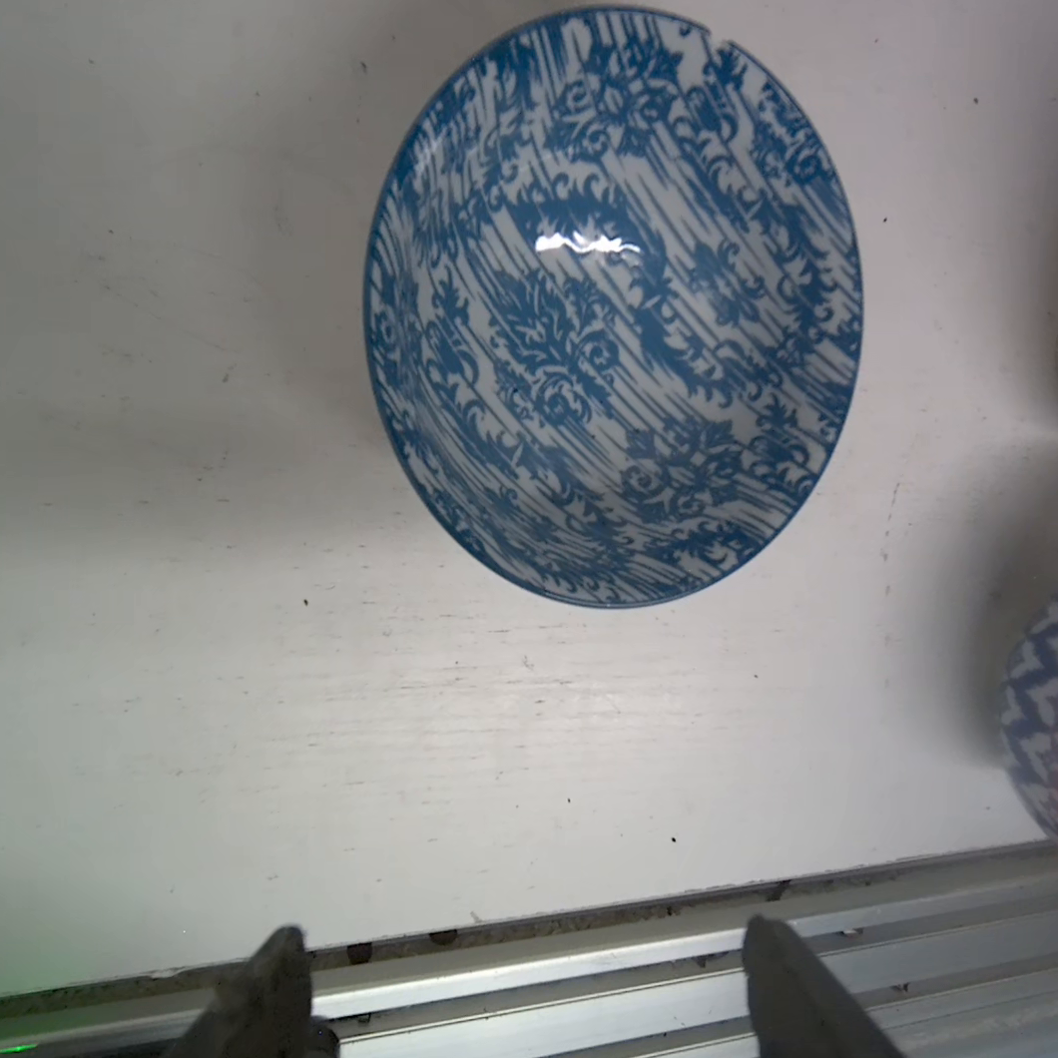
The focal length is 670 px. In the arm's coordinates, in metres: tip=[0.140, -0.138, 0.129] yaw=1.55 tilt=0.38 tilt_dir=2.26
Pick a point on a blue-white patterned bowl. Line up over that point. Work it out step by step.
Blue-white patterned bowl: at (611, 305)
Going straight down, the gripper lands at: (425, 659)
Offset right in the image ≈ 0.056 m
Offset up in the image ≈ 0.097 m
Image right, in the arm's axes = (cos(yaw), sin(yaw)) = (cos(1.55), sin(1.55)) = (0.021, 1.000)
Image up, in the arm's axes = (-sin(yaw), cos(yaw)) = (-1.000, 0.021)
Move = offset right × image right + offset up × image up = 0.056 × (0.021, 1.000) + 0.097 × (-1.000, 0.021) = (-0.096, 0.058) m
Goal = tip + move = (0.140, -0.138) + (-0.096, 0.058) = (0.044, -0.080) m
Distance to move = √((-0.096)² + 0.058²) = 0.112 m
Lined up to begin with (within 0.02 m)? 0.112 ≥ 0.02, so no
